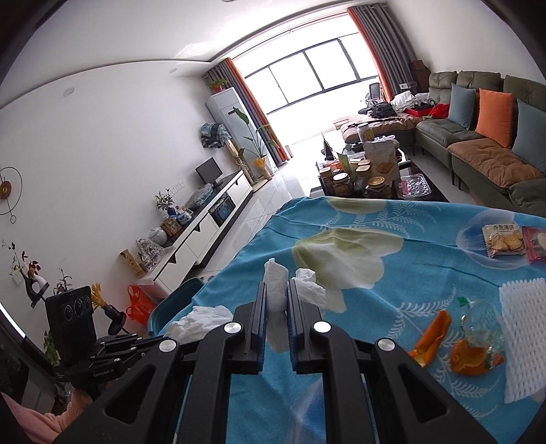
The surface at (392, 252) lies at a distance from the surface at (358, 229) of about 7.6 centimeters.
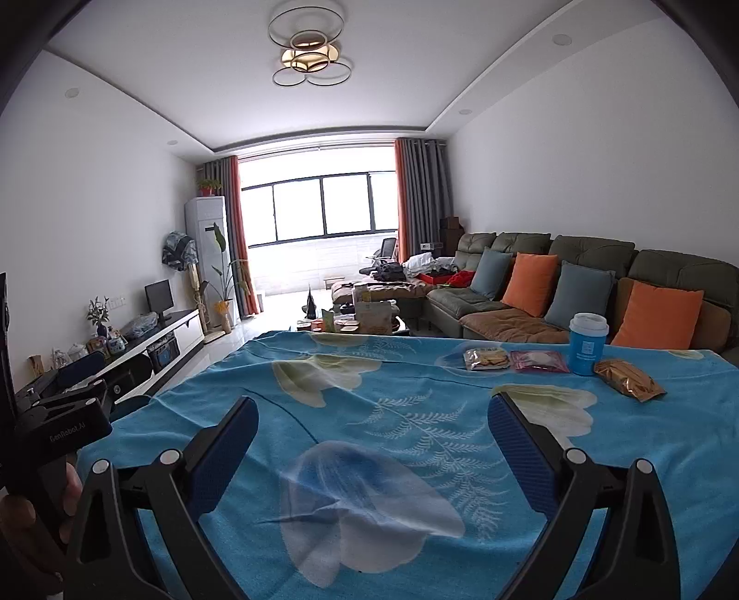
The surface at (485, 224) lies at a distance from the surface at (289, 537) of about 318.8 centimeters.
